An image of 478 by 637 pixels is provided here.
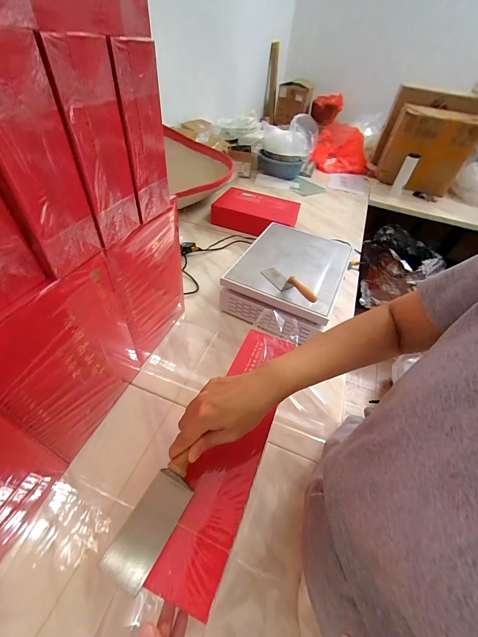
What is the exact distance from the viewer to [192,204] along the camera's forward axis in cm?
126.5

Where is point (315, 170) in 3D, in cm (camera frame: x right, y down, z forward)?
(51.9, -100.4, 182.9)

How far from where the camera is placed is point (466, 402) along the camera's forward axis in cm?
21.5

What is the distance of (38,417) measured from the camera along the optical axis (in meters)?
0.419

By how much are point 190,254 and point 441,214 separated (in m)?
1.519

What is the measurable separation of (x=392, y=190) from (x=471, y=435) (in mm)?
1905

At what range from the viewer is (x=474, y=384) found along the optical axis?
21.5 centimetres

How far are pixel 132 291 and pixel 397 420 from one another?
508 millimetres

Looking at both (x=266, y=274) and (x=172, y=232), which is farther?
(x=266, y=274)

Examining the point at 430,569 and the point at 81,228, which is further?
the point at 81,228

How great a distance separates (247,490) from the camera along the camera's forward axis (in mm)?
326

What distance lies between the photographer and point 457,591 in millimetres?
171

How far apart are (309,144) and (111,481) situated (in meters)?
1.947

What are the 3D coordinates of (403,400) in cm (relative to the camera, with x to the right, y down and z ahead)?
(16.8, 8.4, 27.6)

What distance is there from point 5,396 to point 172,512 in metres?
0.269

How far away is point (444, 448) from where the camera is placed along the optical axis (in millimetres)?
217

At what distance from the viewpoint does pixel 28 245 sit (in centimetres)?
33.6

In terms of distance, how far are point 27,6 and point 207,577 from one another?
0.573m

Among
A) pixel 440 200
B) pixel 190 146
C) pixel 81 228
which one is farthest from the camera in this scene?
pixel 440 200

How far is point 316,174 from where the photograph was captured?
182.3 cm

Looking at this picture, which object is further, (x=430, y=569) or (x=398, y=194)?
(x=398, y=194)

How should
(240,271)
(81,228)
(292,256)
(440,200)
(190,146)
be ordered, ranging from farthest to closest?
(440,200), (190,146), (292,256), (240,271), (81,228)

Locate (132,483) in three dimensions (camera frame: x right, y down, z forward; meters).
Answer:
(-0.206, 0.319, 0.521)
